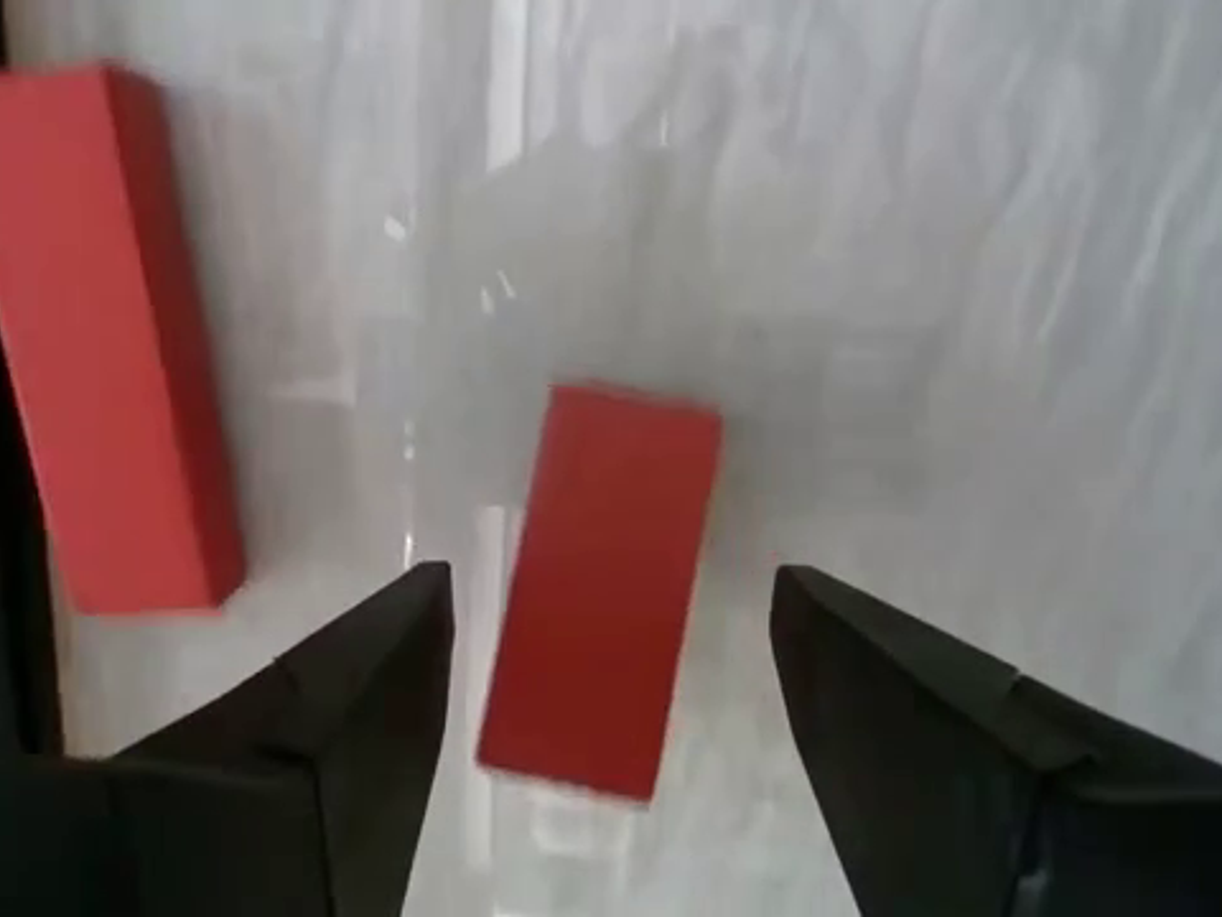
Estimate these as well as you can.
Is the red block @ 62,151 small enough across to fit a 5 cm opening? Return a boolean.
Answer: True
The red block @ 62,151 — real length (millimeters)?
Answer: 86
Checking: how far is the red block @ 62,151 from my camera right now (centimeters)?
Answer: 12.4
